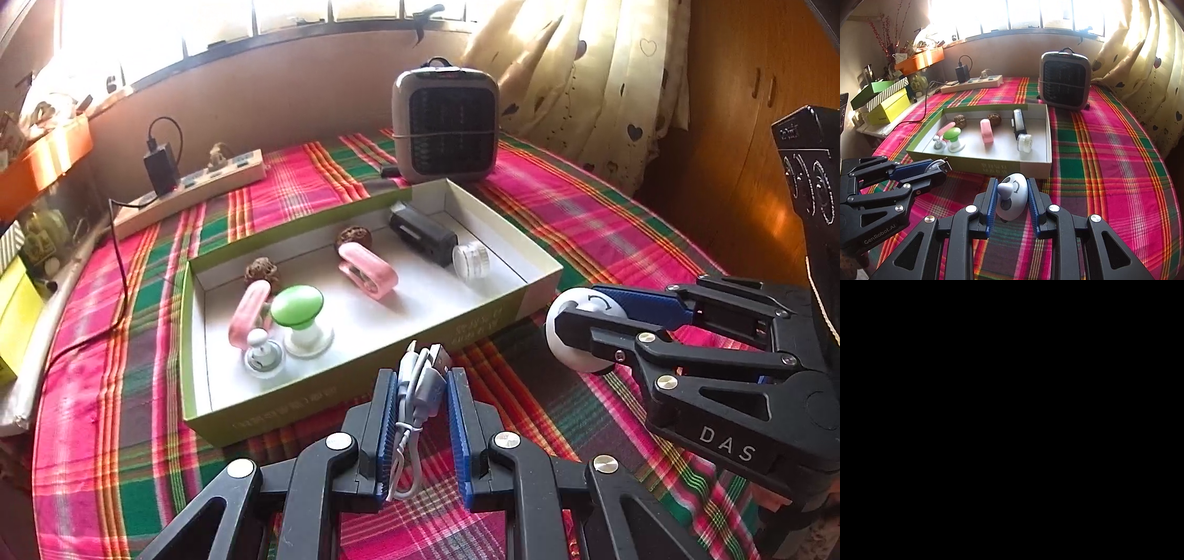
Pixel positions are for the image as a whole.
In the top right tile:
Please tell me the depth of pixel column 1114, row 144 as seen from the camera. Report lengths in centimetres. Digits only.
21.3
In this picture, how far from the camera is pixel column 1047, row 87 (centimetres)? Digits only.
29.1
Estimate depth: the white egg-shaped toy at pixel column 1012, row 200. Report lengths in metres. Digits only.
0.101
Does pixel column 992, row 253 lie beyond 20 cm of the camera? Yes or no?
No
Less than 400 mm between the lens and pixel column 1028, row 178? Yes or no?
Yes
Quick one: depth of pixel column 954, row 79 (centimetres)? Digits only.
67.4
